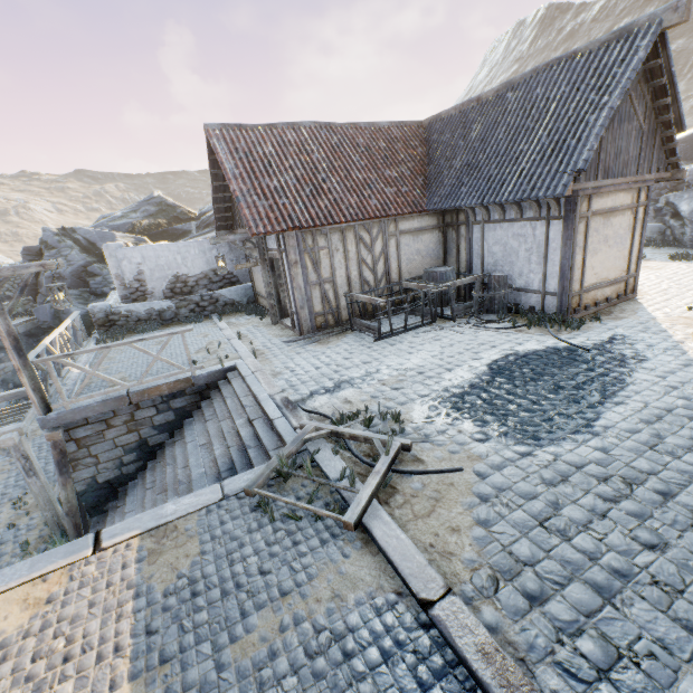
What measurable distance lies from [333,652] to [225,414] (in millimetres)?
5574

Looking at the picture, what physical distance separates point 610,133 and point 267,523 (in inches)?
402

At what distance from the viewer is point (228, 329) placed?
1196 cm

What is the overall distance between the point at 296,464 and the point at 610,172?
9372 millimetres

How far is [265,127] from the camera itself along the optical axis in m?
10.9

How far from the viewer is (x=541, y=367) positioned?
6687 millimetres

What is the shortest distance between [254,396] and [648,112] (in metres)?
11.0

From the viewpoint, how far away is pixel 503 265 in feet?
32.6

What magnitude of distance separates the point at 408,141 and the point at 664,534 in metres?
12.8

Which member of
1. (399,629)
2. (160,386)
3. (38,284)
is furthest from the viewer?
(38,284)

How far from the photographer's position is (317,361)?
8.37 meters

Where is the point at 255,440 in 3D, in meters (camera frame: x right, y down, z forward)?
(-1.58, 1.63, 6.21)

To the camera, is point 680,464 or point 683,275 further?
point 683,275

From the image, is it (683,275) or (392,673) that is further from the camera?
(683,275)

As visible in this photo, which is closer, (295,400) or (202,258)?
(295,400)

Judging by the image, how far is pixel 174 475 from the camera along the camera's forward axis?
7372 millimetres

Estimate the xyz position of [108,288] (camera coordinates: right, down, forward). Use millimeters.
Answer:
(-12324, -3001, 18569)

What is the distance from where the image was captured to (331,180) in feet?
34.0

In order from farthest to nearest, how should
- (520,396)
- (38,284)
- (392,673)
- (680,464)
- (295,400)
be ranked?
(38,284), (295,400), (520,396), (680,464), (392,673)

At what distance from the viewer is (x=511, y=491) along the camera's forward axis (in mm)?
3984

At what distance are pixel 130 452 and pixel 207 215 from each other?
2391 cm

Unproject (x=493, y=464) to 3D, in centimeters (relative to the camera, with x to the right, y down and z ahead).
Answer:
(181, 145, 442)

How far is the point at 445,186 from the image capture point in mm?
10520
